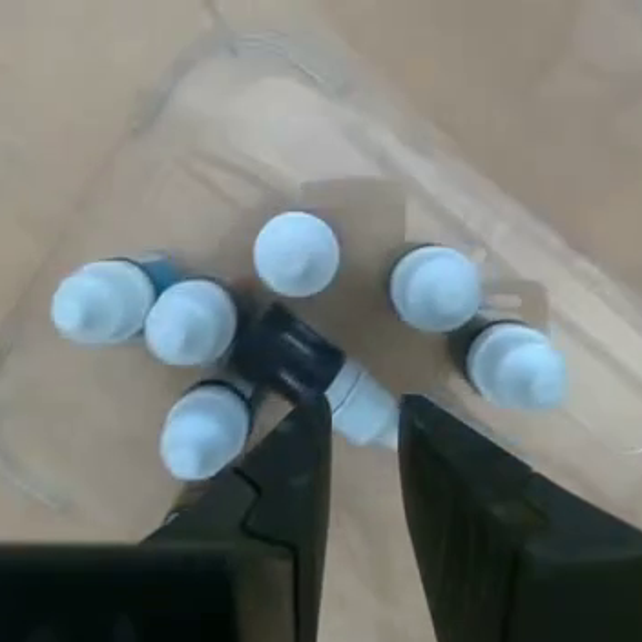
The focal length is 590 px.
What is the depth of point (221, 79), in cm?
14.7
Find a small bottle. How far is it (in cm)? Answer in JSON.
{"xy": [436, 290], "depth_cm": 11.2}
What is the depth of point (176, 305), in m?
0.117
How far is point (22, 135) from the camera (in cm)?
15.3
